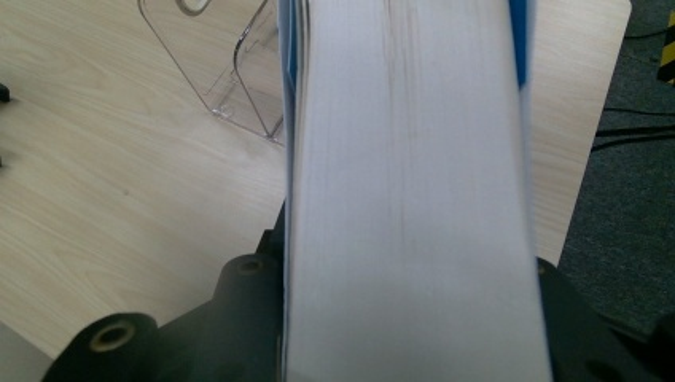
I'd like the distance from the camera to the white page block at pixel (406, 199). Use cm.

around 6.9 centimetres

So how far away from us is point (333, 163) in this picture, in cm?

around 7.2 centimetres

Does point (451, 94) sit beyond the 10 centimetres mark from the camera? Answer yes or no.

no

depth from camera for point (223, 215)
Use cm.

around 33.4 centimetres

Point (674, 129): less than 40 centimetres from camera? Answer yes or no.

no

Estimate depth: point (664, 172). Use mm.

around 1033 millimetres

